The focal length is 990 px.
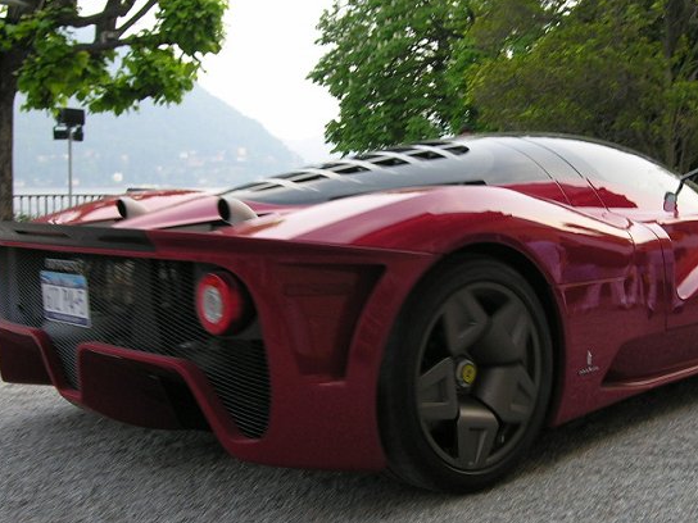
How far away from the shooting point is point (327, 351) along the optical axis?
282 centimetres

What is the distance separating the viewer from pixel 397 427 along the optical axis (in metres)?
2.87

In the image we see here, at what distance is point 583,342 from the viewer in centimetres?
339

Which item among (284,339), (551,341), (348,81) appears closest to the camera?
(284,339)

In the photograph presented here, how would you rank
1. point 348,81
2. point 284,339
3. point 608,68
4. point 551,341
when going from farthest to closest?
point 348,81, point 608,68, point 551,341, point 284,339

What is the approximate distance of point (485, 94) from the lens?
1735 centimetres

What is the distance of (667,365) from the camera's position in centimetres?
388

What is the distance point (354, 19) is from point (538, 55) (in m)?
15.1

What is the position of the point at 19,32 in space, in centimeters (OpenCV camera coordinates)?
(-448, -314, 1391)

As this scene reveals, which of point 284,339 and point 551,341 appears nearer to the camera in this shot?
point 284,339

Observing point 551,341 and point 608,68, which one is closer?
point 551,341

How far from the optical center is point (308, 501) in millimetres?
3170

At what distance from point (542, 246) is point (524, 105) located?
14.1 metres

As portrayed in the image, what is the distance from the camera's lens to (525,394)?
3217mm

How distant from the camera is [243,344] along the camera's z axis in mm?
2875

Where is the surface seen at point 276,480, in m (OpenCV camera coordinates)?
(-0.24, 0.74, 3.40)

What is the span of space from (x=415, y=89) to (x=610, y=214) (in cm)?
2667

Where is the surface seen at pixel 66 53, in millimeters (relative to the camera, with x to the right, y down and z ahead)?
(-3846, -2854, 13844)

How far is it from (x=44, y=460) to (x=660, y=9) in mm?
14914

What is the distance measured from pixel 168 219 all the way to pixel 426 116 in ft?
89.2

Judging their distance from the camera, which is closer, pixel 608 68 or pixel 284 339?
pixel 284 339

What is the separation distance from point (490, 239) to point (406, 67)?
90.9 feet

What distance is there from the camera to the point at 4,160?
49.3 ft
